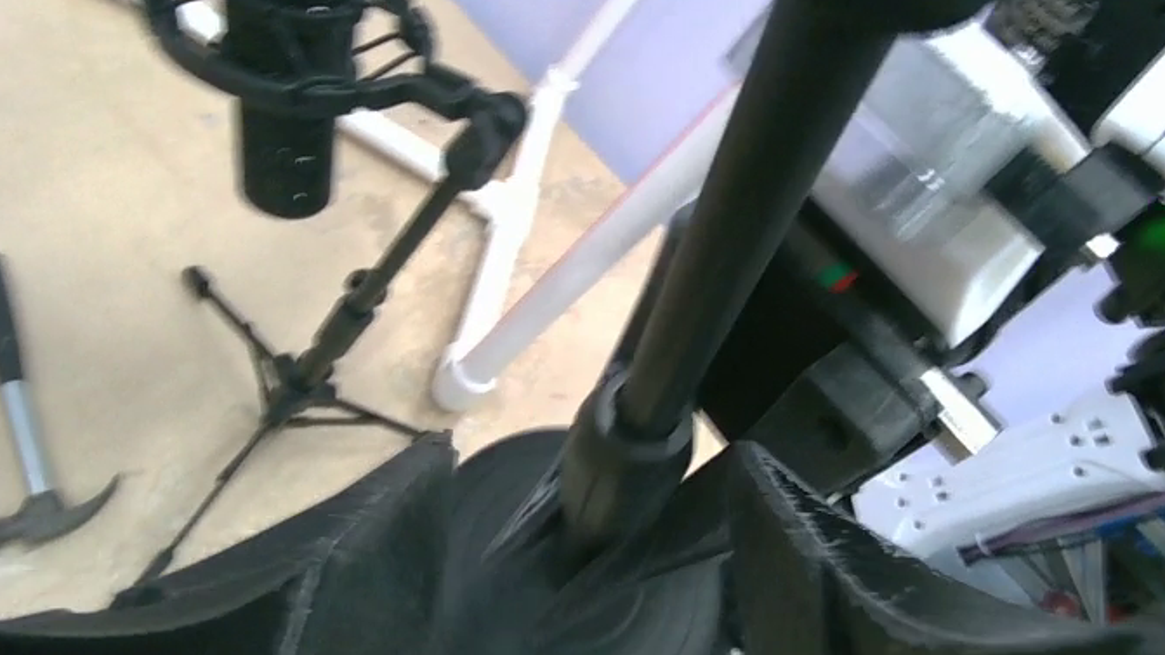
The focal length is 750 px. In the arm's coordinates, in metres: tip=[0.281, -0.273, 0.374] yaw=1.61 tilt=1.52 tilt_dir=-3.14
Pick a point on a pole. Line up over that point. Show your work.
Pole: at (717, 252)
Going straight down, the gripper lands at: (591, 450)
Error right in the image ≈ -0.022 m (as if seen from straight overhead; perspective puts the point's pixel right of the landing spot)
Error up in the image ≈ -0.010 m (as if seen from straight overhead; perspective puts the point's pixel above the landing spot)
Image right, in the arm's axes = (cos(yaw), sin(yaw)) = (cos(1.61), sin(1.61)) = (-0.039, 0.999)
Image up, in the arm's axes = (-sin(yaw), cos(yaw)) = (-0.999, -0.039)
Move = error right * image right + error up * image up = -0.022 * (-0.039, 0.999) + (-0.010) * (-0.999, -0.039) = (0.011, -0.022) m
New position = tip + move = (0.281, -0.273) + (0.011, -0.022) = (0.292, -0.295) m
Length of the move = sqrt(0.011^2 + (-0.022)^2) = 0.025 m
Already lined up (within 0.02 m)? 0.025 >= 0.02, so no
